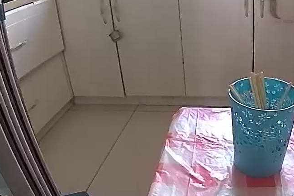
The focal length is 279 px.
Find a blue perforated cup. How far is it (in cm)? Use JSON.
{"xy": [263, 127], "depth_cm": 44.6}
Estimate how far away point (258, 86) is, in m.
0.521
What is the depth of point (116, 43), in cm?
147.3
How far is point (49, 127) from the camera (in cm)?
151.7
